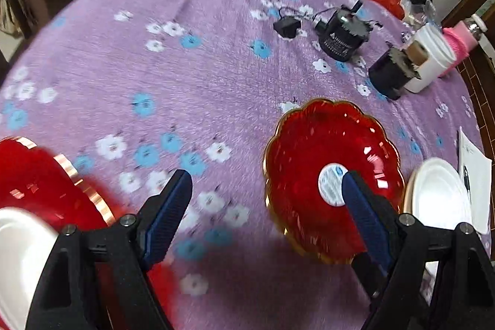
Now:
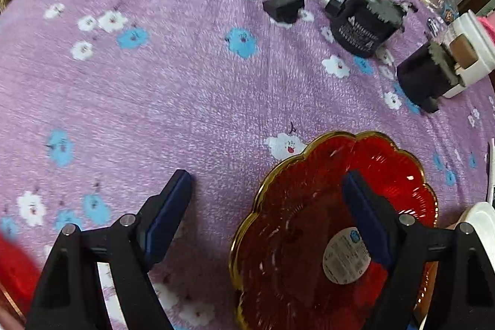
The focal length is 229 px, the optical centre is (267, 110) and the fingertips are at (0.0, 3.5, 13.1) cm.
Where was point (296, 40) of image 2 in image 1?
[295, 49]
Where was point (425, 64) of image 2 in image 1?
[387, 64]
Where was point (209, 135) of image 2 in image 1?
[246, 99]
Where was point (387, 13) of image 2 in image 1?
[356, 30]
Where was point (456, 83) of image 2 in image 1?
[412, 76]
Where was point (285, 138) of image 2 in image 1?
[290, 104]
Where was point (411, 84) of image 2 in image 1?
[379, 80]
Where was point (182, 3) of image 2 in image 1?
[220, 21]
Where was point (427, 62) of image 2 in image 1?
[388, 62]
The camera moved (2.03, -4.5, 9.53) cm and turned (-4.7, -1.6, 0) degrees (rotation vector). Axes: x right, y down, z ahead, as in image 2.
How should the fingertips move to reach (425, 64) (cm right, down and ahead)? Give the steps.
Match in image 1: (387, 64)
Lens distortion: too large to triangulate
Depth by eye ~ 19.0 cm
Right of the camera ~ 16.1 cm
Down from the camera ~ -4.7 cm
From the fingertips = (right, down, depth) - fingertips = (16.1, -4.7, 19.0) - (0.0, 3.5, 13.1) = (16.1, -8.2, 5.9) cm
Between the fingers? no
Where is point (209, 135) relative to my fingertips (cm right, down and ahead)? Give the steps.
Match in image 1: (246, 99)
Lens distortion: small
With the camera's turn undone = (246, 99) rotated by (4.7, 1.6, 0) degrees = (252, 80)
Disparity in y = 80 - 135 = -55 px
Pixels from centre = 80 - 110 = -30 px
Depth = (focal length * move down - pixels from centre * move ahead) / disparity = (229 * (-4.5) - (-30) * 9.53) / (-55) = (-1030.5 - (-285.9)) / (-55) = -744.6 / (-55) = 13.5 cm
Right of the camera = (x - centre x) * depth / focal length = (209 - 267) * 13.5 / 229 = -3.4 cm
Down from the camera = (y - centre y) * depth / focal length = (135 - 110) * 13.5 / 229 = 1.5 cm
From the fingertips = (right, down, depth) - fingertips = (-3.4, 1.5, 13.5) - (0.0, 3.5, 13.1) = (-3.4, -2.0, 0.4) cm
Between the fingers? maybe
